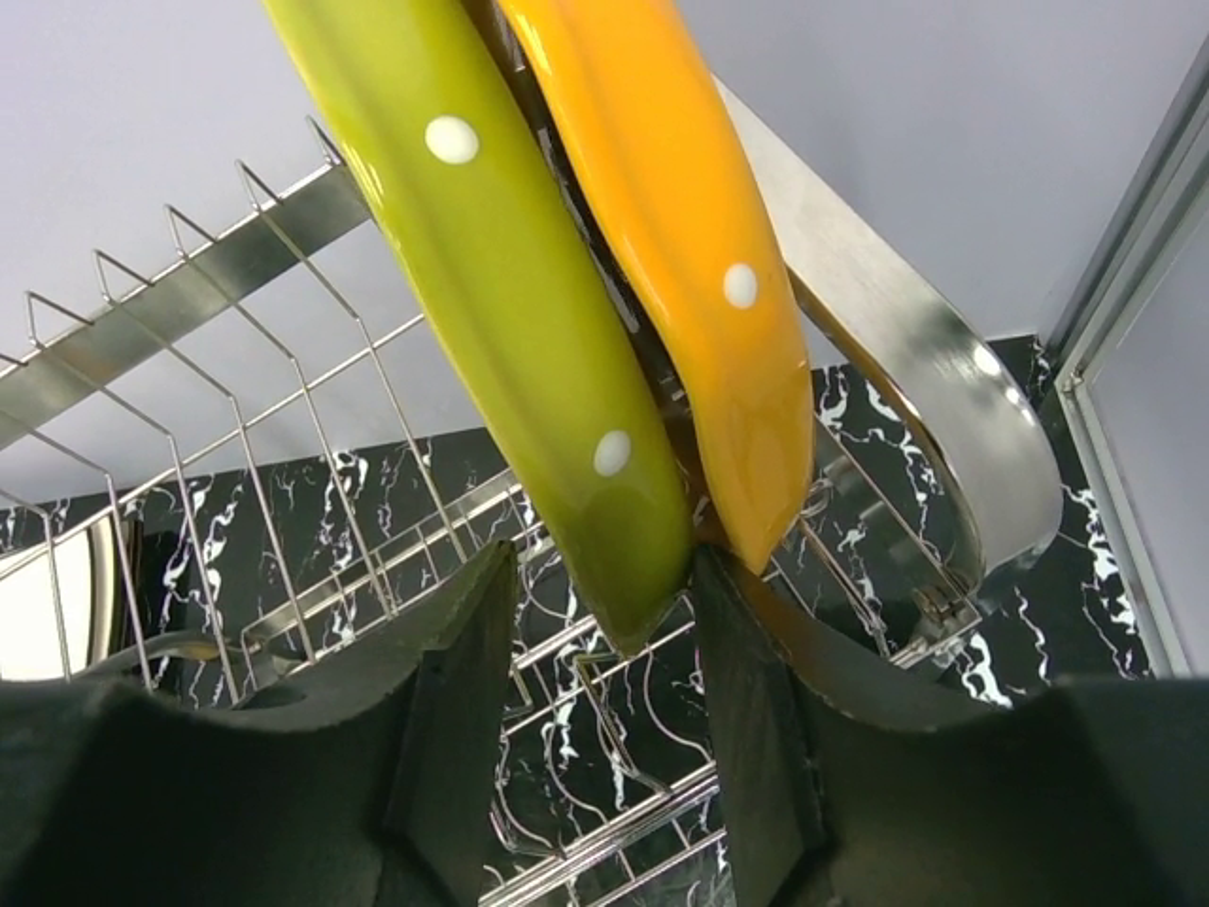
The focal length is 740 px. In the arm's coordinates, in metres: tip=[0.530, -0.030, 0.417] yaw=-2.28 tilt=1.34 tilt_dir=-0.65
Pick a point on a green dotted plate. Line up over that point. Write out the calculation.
Green dotted plate: pixel (512, 284)
Going straight down, the gripper lands at: (603, 557)
Gap right in the picture ≈ 0.002 m
Gap up in the picture ≈ 0.020 m
Picture right, in the arm's axes = (cos(yaw), sin(yaw)) = (cos(-2.28), sin(-2.28)) = (-0.651, -0.759)
Picture up, in the arm's axes = (-sin(yaw), cos(yaw)) = (0.759, -0.651)
Move = gap right × picture right + gap up × picture up = 0.002 × (-0.651, -0.759) + 0.020 × (0.759, -0.651) = (0.014, -0.015) m
New position = tip + move = (0.530, -0.030) + (0.014, -0.015) = (0.544, -0.045) m
Length of the move = √(0.014² + (-0.015)²) = 0.021 m
Lined up already (within 0.02 m)? 0.021 ≥ 0.02, so no
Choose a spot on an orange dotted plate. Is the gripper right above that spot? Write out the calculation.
Orange dotted plate: pixel (662, 210)
Going straight down, the gripper lands at: (603, 557)
Gap right in the picture ≈ 0.024 m
Gap up in the picture ≈ 0.031 m
Picture right, in the arm's axes = (cos(yaw), sin(yaw)) = (cos(-2.28), sin(-2.28)) = (-0.651, -0.759)
Picture up, in the arm's axes = (-sin(yaw), cos(yaw)) = (0.759, -0.651)
Move = gap right × picture right + gap up × picture up = 0.024 × (-0.651, -0.759) + 0.031 × (0.759, -0.651) = (0.008, -0.038) m
New position = tip + move = (0.530, -0.030) + (0.008, -0.038) = (0.538, -0.068) m
Length of the move = √(0.008² + (-0.038)²) = 0.039 m
Lined up (within 0.02 m)? 0.039 ≥ 0.02, so no
